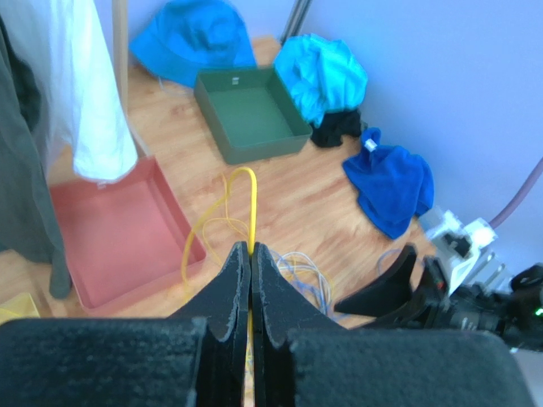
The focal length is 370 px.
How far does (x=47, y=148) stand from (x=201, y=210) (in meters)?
0.286

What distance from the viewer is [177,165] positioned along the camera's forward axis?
2.227 ft

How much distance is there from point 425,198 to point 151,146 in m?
0.570

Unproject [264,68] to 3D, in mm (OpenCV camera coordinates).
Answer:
(-15, -296, 807)

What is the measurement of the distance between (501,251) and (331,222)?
0.371 metres

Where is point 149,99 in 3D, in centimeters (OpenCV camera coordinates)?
(-25.0, -21.2, 73.5)

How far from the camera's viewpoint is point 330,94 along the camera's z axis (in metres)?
0.801

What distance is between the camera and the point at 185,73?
30.09 inches

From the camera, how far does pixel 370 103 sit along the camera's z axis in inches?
35.02

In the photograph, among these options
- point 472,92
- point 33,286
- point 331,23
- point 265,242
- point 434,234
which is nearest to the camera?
point 434,234

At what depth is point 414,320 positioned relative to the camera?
0.360m

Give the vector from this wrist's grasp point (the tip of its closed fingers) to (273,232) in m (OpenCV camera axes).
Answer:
(0.011, 0.033, 0.524)

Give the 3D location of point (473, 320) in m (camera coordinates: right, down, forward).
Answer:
(0.197, 0.115, 0.367)

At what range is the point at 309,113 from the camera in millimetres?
826

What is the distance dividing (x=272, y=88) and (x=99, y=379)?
0.855 metres

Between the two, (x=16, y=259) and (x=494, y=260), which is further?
(x=494, y=260)

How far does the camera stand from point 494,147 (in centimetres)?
71.2

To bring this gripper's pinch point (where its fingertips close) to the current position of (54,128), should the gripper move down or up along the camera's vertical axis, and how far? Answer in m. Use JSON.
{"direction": "up", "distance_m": 0.101}

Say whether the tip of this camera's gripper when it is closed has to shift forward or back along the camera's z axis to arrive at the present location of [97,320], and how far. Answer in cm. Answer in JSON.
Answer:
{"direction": "back", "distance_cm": 11.6}

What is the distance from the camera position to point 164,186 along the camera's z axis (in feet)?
1.977

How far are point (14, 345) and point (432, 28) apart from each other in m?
0.839

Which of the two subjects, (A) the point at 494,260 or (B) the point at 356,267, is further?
(A) the point at 494,260

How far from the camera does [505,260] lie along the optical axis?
783 mm

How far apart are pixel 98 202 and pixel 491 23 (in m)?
0.731

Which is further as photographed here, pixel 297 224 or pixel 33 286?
pixel 297 224

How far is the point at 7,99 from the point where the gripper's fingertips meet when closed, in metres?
0.269

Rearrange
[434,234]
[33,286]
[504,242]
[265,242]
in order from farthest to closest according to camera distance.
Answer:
[504,242], [265,242], [33,286], [434,234]
